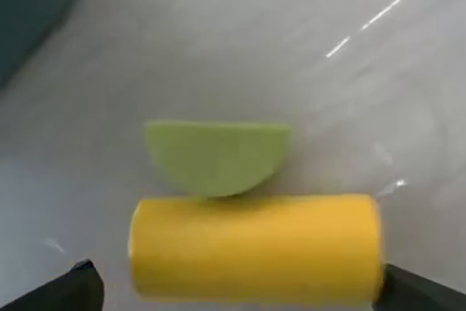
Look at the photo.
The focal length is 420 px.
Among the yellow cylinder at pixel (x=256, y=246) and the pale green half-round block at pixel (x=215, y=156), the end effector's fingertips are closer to the yellow cylinder.
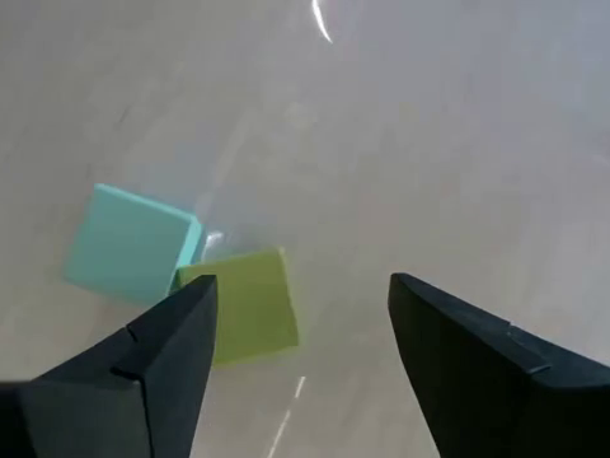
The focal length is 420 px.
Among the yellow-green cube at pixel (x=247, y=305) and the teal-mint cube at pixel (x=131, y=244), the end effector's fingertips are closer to the yellow-green cube.
